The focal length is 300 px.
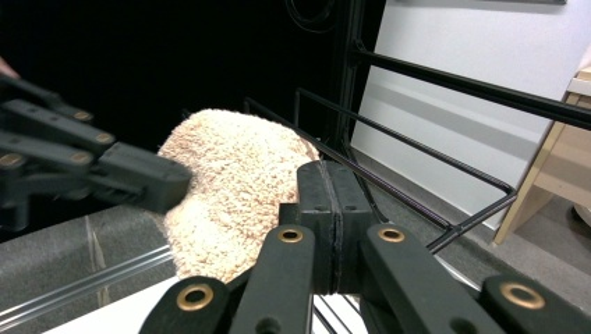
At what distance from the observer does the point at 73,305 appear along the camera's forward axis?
40.36 inches

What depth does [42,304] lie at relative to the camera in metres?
1.017

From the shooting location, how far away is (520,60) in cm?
100.2

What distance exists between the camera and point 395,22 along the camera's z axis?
4.377 ft

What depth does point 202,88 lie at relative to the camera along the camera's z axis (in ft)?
3.812

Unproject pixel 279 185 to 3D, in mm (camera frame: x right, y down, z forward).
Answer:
(-7, 8, 138)

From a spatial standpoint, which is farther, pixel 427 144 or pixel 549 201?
pixel 549 201

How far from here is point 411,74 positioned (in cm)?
103.1

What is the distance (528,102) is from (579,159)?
1.316 ft

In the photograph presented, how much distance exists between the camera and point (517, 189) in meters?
1.130

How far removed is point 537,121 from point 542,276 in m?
0.589

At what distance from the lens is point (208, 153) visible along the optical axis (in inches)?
6.36

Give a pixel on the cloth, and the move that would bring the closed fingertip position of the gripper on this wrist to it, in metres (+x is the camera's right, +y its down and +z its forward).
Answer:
(237, 188), offset (-0.036, 0.002, 0.033)

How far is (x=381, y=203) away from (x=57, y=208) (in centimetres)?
141.1

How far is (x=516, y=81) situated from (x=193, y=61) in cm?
113.4

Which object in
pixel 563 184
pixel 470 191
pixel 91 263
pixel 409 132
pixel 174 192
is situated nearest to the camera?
pixel 174 192

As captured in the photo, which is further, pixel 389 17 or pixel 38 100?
pixel 389 17

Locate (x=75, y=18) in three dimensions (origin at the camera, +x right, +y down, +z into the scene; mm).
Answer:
(-627, -429, 861)
